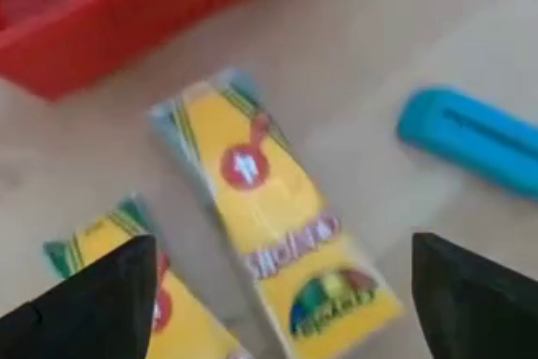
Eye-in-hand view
<question>If the photo were rotated 180 degrees, which side of the blue eraser would the yellow crayon pack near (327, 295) be on, right or left?
[A] right
[B] left</question>
<answer>[A]</answer>
<question>Coming at the blue eraser from the side opposite the gripper: is that from the right or left in the image?
[A] right
[B] left</question>
<answer>[A]</answer>
<question>In top-left-origin pixel coordinates, would checking whether the y of the yellow crayon pack exceeds the y of the blue eraser return true?
[A] yes
[B] no</question>
<answer>[A]</answer>
